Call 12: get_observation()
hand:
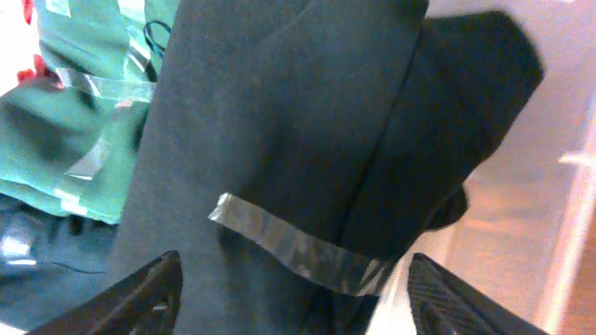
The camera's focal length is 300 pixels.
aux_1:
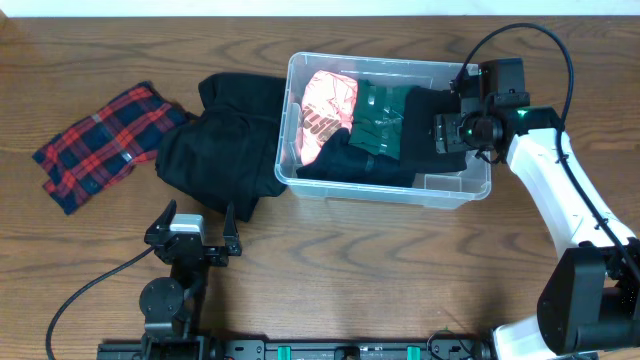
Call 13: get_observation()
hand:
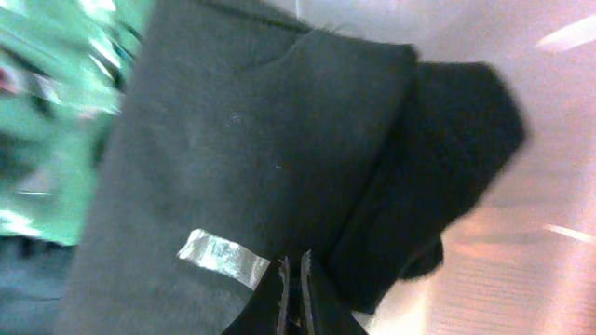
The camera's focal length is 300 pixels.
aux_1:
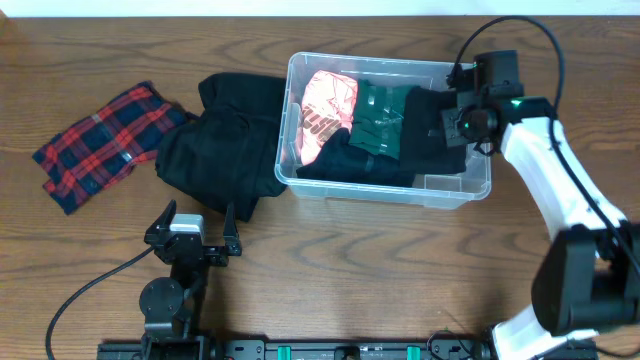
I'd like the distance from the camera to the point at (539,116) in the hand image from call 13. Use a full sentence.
The camera sees the point at (539,116) in the hand image from call 13 at a depth of 20.0 cm.

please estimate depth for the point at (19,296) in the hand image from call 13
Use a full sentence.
From where the picture was taken, the point at (19,296) in the hand image from call 13 is about 15.0 cm away.

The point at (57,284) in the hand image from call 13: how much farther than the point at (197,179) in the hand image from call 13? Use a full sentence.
The range offset of the point at (57,284) in the hand image from call 13 beyond the point at (197,179) in the hand image from call 13 is 2.3 cm.

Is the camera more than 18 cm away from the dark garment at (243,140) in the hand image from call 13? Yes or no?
no

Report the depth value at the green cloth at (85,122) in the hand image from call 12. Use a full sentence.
The camera sees the green cloth at (85,122) in the hand image from call 12 at a depth of 16.8 cm.

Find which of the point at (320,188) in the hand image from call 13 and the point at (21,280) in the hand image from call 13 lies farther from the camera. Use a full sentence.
Of the point at (320,188) in the hand image from call 13 and the point at (21,280) in the hand image from call 13, the camera is farther from the point at (21,280) in the hand image from call 13.

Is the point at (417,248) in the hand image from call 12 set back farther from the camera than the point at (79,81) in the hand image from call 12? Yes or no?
yes

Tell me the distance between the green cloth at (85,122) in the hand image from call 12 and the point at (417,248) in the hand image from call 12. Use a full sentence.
Measured in 3D, the distance from the green cloth at (85,122) in the hand image from call 12 to the point at (417,248) in the hand image from call 12 is 22.2 cm.

